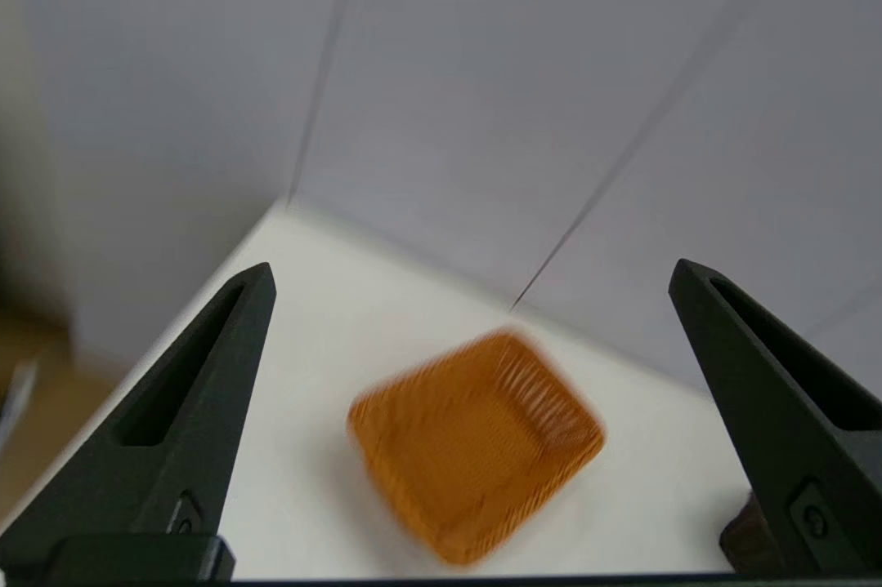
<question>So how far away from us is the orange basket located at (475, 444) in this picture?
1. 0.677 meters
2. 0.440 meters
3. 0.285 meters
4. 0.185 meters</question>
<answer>1</answer>
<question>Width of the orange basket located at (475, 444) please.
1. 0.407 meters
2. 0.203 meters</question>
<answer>2</answer>
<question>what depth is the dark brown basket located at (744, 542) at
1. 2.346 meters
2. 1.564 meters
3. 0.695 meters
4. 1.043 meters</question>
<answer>3</answer>
